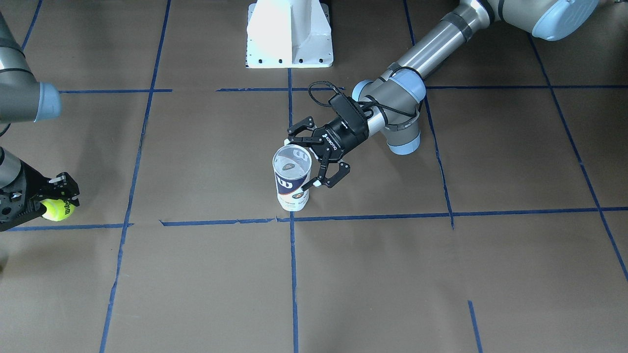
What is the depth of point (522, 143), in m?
0.963
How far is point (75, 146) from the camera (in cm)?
89.0
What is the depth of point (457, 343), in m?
0.728
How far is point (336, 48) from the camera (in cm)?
106.2
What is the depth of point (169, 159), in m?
0.885
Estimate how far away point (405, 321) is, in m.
0.751
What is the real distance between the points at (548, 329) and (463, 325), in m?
0.194
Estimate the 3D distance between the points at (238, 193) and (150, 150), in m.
0.268
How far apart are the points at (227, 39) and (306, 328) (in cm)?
87.1
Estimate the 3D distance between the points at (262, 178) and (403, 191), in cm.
36.9
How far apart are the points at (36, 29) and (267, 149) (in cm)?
82.9
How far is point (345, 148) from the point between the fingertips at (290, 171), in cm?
12.1
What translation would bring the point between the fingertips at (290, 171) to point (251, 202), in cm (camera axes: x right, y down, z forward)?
-10.9, 7.3, 16.0
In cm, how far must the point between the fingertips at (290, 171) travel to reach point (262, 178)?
20.8
